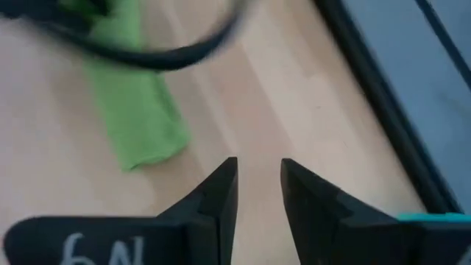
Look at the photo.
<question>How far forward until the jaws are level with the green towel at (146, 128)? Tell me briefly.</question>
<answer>0.120 metres.</answer>
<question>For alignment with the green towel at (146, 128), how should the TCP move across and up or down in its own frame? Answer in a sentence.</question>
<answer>You'd move 0.097 metres to the left and 0.021 metres down.</answer>
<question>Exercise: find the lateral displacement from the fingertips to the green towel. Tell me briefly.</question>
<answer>0.097 metres to the left, more or less.</answer>
